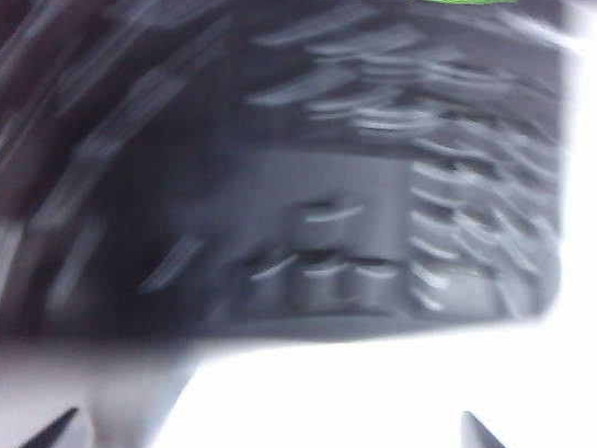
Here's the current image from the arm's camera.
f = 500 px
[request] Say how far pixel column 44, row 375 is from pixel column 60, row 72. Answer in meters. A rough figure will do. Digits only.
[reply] 0.09
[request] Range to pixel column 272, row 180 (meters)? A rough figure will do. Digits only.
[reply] 0.16
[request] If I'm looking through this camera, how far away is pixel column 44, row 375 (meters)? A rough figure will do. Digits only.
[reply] 0.15
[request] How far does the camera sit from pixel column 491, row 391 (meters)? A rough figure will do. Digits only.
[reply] 0.21
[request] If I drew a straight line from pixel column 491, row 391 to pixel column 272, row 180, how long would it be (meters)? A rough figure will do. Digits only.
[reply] 0.13
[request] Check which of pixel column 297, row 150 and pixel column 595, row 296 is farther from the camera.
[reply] pixel column 595, row 296
